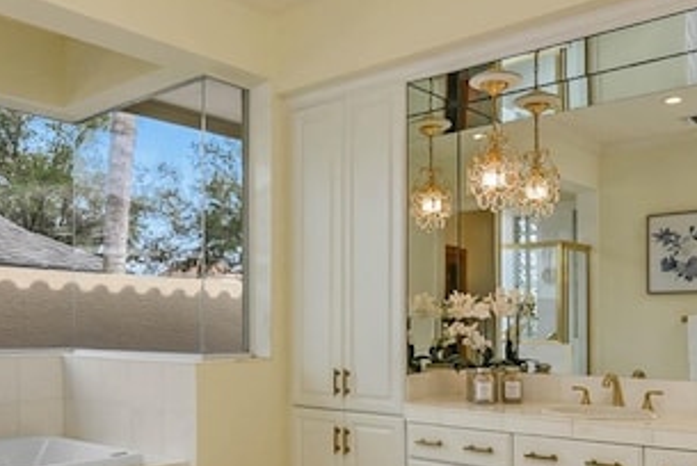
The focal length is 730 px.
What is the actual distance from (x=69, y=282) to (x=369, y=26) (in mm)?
2499

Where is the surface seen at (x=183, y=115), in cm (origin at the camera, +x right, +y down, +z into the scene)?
(-91, -63, 411)

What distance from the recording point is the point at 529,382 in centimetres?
357

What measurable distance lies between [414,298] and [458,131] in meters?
0.86

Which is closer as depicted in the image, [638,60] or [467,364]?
[638,60]

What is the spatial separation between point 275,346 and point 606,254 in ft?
5.72

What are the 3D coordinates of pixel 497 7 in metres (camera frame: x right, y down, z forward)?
(0.62, -0.93, 3.21)

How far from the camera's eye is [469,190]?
12.4ft

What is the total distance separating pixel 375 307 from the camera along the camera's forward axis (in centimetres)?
362

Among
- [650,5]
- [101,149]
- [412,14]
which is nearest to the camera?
[650,5]

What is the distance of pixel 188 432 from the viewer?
3.50 m

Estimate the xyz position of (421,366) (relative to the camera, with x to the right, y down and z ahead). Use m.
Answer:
(0.37, 0.69, 3.68)

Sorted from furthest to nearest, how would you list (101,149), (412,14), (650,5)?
(101,149), (412,14), (650,5)

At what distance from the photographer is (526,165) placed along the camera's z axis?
12.0 ft

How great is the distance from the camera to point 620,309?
3.36 metres

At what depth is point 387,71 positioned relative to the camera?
146 inches

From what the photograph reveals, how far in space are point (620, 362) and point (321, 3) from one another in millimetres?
2316

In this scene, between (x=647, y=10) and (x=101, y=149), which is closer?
(x=647, y=10)

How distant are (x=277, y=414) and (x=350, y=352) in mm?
581

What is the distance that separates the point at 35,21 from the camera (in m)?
3.23

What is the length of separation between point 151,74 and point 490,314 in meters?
2.30

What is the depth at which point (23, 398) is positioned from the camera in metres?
4.16

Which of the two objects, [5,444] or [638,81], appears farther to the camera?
[5,444]
